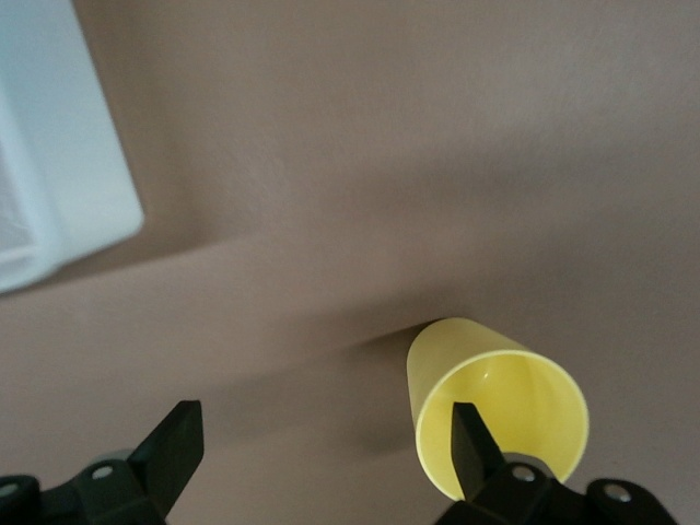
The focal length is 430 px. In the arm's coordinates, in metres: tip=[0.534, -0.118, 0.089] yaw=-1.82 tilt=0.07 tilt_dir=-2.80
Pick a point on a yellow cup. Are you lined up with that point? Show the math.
Yellow cup: at (531, 404)
Going straight down, the gripper lands at: (330, 348)
Error right in the picture ≈ 0.101 m
Error up in the picture ≈ -0.017 m
Picture right, in the arm's axes = (cos(yaw), sin(yaw)) = (cos(-1.82), sin(-1.82)) = (-0.247, -0.969)
Picture up, in the arm's axes = (-sin(yaw), cos(yaw)) = (0.969, -0.247)
Move = error right × picture right + error up × picture up = 0.101 × (-0.247, -0.969) + (-0.017) × (0.969, -0.247) = (-0.041, -0.094) m
New position = tip + move = (0.534, -0.118) + (-0.041, -0.094) = (0.493, -0.212) m
Distance to move = √((-0.041)² + (-0.094)²) = 0.103 m
Lined up (within 0.02 m)? 0.103 ≥ 0.02, so no
